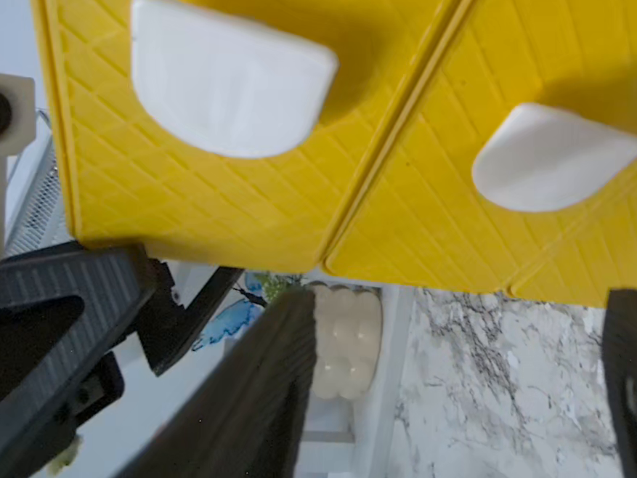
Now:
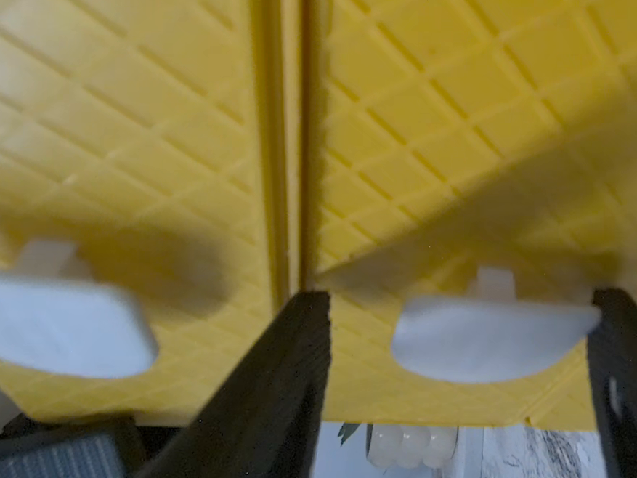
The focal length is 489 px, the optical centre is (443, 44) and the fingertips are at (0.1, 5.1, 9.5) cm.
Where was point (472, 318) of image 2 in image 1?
[557, 128]
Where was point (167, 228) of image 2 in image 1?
[359, 17]
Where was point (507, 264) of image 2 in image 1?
[582, 97]
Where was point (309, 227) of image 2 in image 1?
[450, 46]
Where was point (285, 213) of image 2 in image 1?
[447, 23]
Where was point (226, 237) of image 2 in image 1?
[400, 32]
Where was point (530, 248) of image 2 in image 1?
[603, 83]
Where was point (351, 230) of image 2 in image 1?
[477, 56]
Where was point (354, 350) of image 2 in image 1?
[426, 166]
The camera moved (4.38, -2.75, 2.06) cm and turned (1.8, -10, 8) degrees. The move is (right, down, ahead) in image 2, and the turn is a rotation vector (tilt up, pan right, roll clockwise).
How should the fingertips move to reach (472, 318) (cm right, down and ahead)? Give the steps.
In image 1: (557, 128)
Lens distortion: small
Corrected for the turn = (557, 128) rotated by (-1.8, 10, -8) degrees = (665, 125)
Parallax in x = 665 - 472 = 193 px
Pixels from centre = 665 - 443 = 222 px
Depth = (focal length * move right - pixels from centre * move ahead) / parallax = (489 * 4.38 - 222 * 2.06) / 193 = (2141.82 - 457.32) / 193 = 1684.5 / 193 = 8.7 cm
Right of the camera ≈ 0.5 cm
Down from the camera ≈ 4.5 cm
Offset = (right, down, depth) - fingertips = (0.5, 4.5, 8.7) - (0.1, 5.1, 9.5) = (0.4, -0.6, -0.8) cm
Between the fingers? yes
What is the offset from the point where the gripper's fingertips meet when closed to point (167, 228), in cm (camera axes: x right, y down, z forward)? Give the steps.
In image 1: (359, 17)
Lens distortion: small
Corrected for the turn = (359, 17) rotated by (-1.8, 10, -8) degrees = (443, 39)
Parallax in x = 443 - 167 = 276 px
Pixels from centre = 443 - 443 = 0 px
Depth = (focal length * move right - pixels from centre * move ahead) / parallax = (489 * 4.38 - 0 * 2.06) / 276 = (2141.82 - 0) / 276 = 2141.82 / 276 = 7.8 cm
Right of the camera ≈ -4.4 cm
Down from the camera ≈ 2.7 cm
Offset = (right, down, depth) - fingertips = (-4.4, 2.7, 7.8) - (0.1, 5.1, 9.5) = (-4.5, -2.4, -1.7) cm
Between the fingers? no
